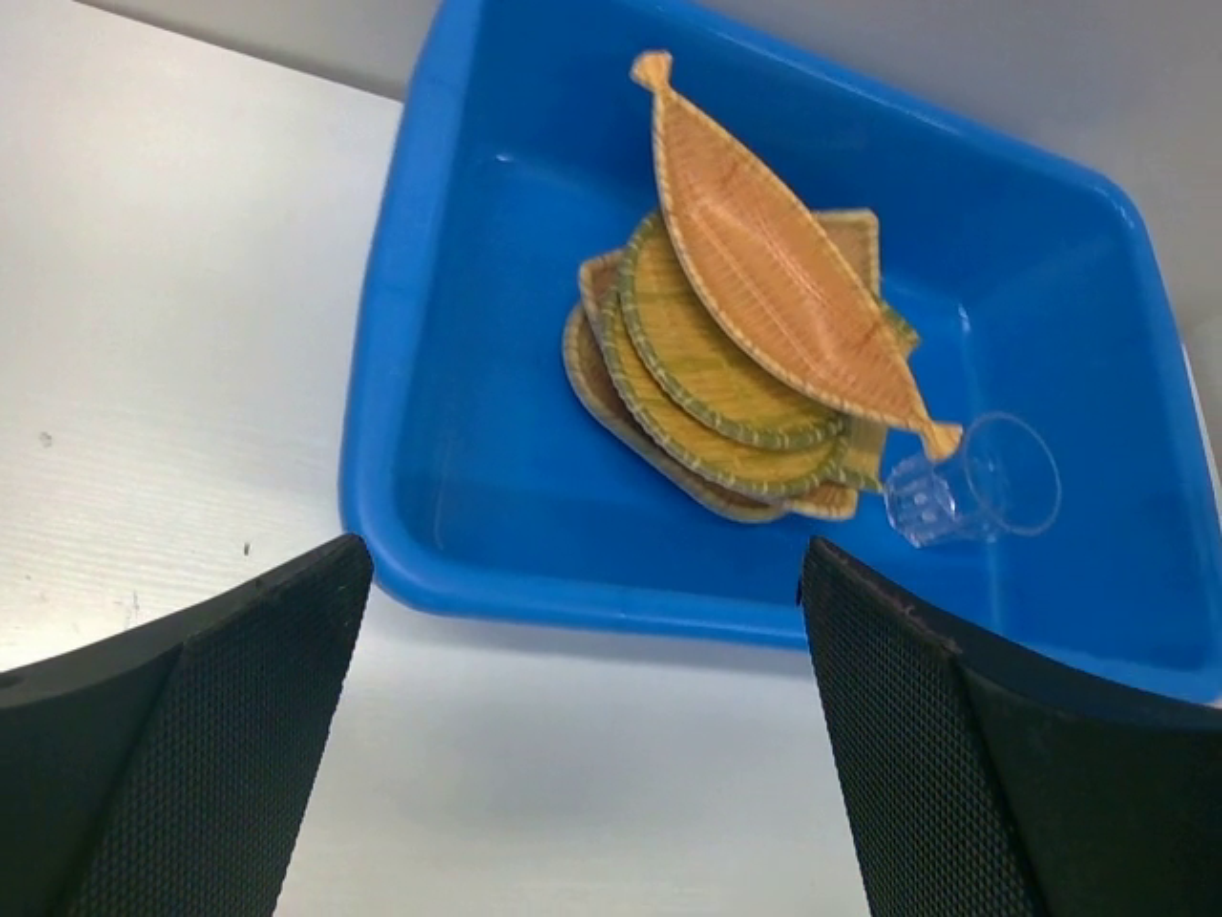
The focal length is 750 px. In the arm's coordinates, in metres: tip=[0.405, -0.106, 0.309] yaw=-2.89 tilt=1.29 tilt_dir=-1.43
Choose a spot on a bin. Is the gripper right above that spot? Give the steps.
Bin: pixel (440, 574)
Going straight down, the gripper lands at: (399, 685)
Gap right in the picture: about -0.006 m, ignoring height (the point only appears right of the landing spot because of the viewpoint)
Gap up in the picture: about 0.028 m
Picture right, in the arm's axes = (cos(yaw), sin(yaw)) = (cos(-2.89), sin(-2.89)) = (-0.969, -0.249)
Picture up, in the arm's axes = (-sin(yaw), cos(yaw)) = (0.249, -0.969)
Move = gap right * picture right + gap up * picture up = -0.006 * (-0.969, -0.249) + 0.028 * (0.249, -0.969) = (0.013, -0.026) m
New position = tip + move = (0.405, -0.106) + (0.013, -0.026) = (0.418, -0.132) m
Length of the move = sqrt(0.013^2 + (-0.026)^2) = 0.029 m
Lined up (within 0.02 m)? 0.029 >= 0.02, so no
